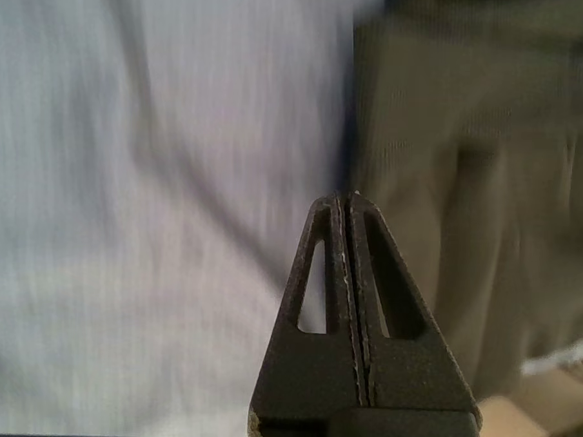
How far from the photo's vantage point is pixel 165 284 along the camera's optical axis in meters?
0.199

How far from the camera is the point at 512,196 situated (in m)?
0.244

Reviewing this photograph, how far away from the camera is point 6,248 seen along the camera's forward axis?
0.552ft

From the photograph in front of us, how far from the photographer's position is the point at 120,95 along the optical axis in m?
0.167

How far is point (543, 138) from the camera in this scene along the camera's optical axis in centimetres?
24.7

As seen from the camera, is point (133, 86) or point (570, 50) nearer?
point (133, 86)

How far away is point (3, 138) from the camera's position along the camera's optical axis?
6.18 inches

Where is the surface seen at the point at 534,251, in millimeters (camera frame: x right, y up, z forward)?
(145, -20, 248)

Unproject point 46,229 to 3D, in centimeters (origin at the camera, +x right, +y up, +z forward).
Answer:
(-9.8, -0.4, 17.1)

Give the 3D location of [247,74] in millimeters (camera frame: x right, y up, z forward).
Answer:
(-19, 63, 185)

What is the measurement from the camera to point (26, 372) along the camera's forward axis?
0.629 ft

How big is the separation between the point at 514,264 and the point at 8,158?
256 mm

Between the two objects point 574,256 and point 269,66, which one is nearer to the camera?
point 269,66

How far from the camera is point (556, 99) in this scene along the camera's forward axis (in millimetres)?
244

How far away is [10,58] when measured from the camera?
149 mm

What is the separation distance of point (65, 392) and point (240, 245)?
4.22 inches

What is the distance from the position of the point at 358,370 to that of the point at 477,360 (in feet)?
0.742

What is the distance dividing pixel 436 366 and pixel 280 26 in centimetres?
15.9

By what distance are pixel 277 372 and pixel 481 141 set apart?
0.197m

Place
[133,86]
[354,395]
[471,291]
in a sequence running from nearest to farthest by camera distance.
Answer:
[354,395] < [133,86] < [471,291]

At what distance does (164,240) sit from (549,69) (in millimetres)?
232

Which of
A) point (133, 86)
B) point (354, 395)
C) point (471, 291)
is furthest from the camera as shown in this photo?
point (471, 291)

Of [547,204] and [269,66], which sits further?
[547,204]
